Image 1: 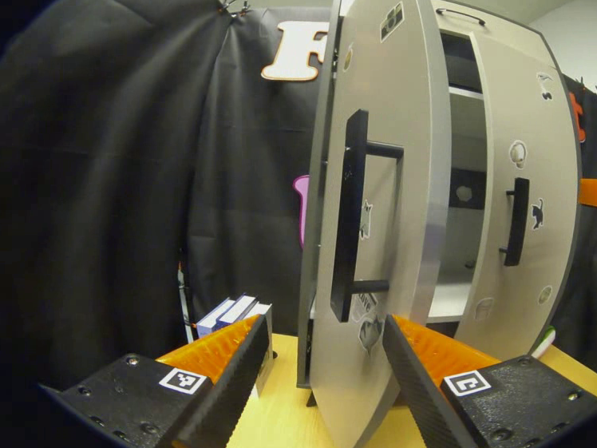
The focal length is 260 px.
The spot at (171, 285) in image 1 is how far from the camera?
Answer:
Estimated at 636 millimetres.
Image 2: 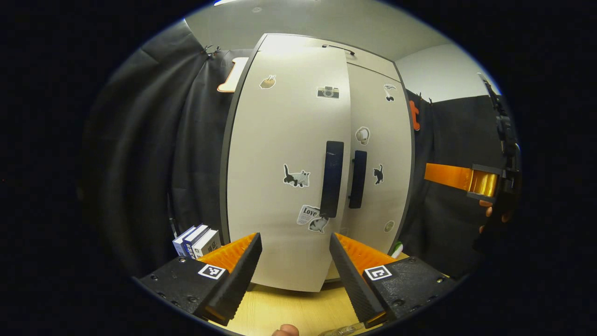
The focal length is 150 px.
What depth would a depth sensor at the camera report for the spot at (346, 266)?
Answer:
The spot at (346, 266) sits about 82 millimetres away.
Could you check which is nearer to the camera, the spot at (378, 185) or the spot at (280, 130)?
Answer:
The nearer one is the spot at (280, 130).
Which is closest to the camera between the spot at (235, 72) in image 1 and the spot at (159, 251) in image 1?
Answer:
That would be the spot at (159, 251) in image 1.
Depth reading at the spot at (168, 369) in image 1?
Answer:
That's 72 millimetres.
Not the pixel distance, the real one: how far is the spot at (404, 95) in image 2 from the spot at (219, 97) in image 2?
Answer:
812 millimetres or so.
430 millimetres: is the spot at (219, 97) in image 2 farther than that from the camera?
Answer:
Yep
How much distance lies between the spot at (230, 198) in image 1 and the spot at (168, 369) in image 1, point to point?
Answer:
Roughly 702 millimetres in a straight line.
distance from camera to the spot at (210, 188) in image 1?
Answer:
It's about 707 millimetres away.
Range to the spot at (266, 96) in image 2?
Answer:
287 millimetres or so.
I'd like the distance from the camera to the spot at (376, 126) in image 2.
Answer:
Roughly 329 millimetres from the viewpoint.
